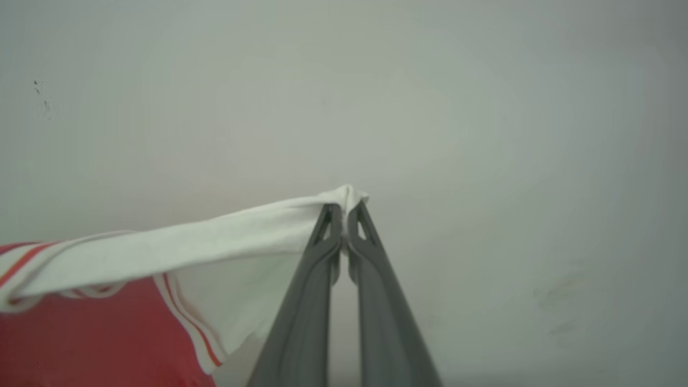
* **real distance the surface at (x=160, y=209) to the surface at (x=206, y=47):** 218 millimetres.
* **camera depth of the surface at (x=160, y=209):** 351 millimetres.
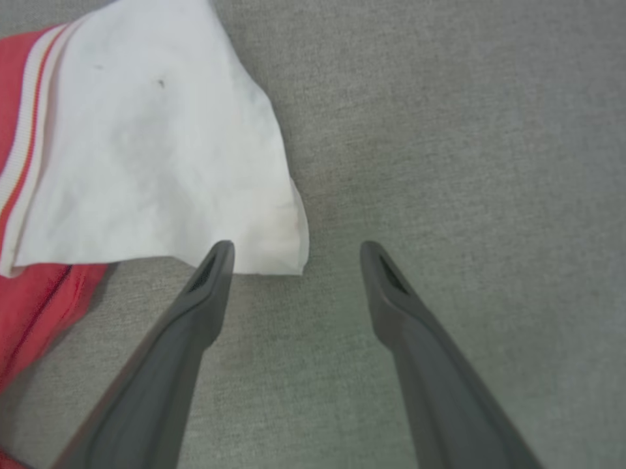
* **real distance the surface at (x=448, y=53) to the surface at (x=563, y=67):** 57 millimetres.
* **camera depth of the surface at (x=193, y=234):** 117 millimetres.
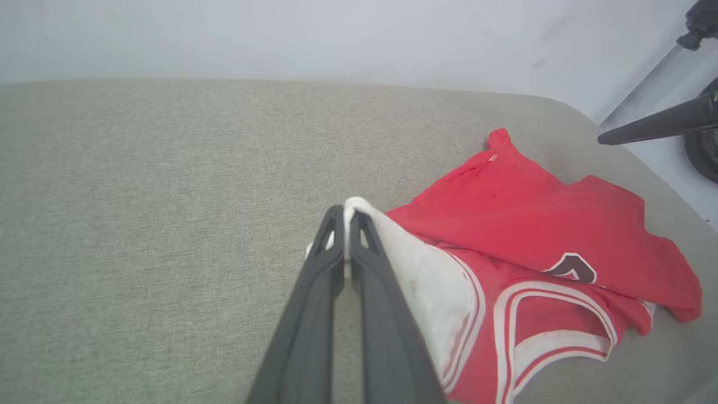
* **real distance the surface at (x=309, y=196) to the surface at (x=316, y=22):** 410 millimetres.
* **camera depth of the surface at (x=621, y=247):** 265 millimetres.
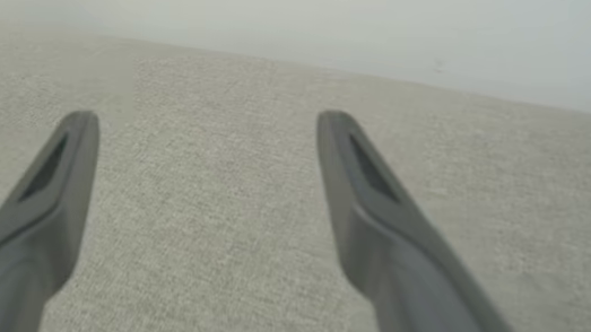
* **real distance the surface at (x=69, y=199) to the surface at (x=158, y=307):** 153 millimetres.
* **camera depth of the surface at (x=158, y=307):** 226 millimetres.
